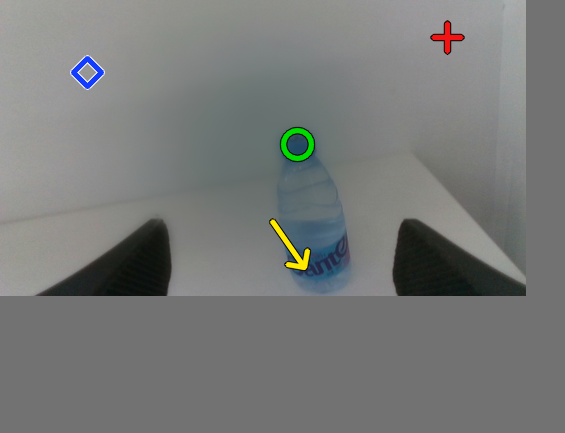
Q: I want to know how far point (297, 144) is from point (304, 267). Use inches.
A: That's roughly 4.9 in.
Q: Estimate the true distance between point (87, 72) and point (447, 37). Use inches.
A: Looks like 21.4 in.
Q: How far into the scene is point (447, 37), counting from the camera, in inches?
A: 21.8 in or so.
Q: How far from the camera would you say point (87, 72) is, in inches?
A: I'd say 22.6 in.
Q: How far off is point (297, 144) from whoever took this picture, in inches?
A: Close to 12.7 in.
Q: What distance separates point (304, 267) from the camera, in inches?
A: About 14.1 in.
